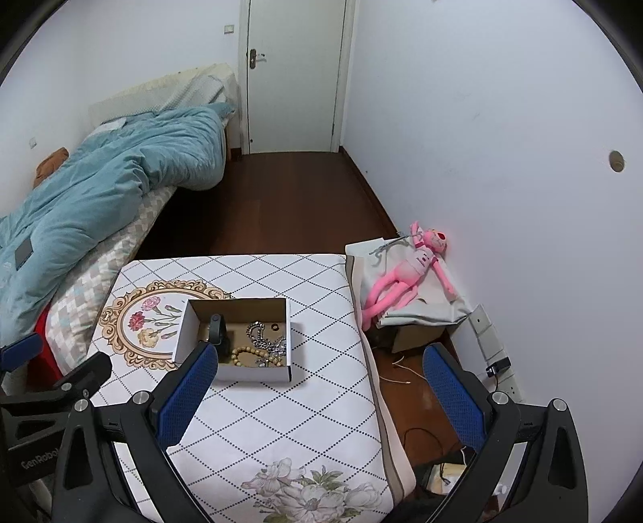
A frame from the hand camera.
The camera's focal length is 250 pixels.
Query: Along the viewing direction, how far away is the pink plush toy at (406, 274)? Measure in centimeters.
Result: 84.5 centimeters
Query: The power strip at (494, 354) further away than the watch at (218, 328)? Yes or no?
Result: yes
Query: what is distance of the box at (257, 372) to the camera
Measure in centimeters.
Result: 32.7 centimeters
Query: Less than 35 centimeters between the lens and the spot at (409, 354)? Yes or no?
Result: no
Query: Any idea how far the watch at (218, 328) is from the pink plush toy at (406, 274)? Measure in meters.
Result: 0.677 meters
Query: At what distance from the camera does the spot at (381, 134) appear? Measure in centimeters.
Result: 126.7 centimeters
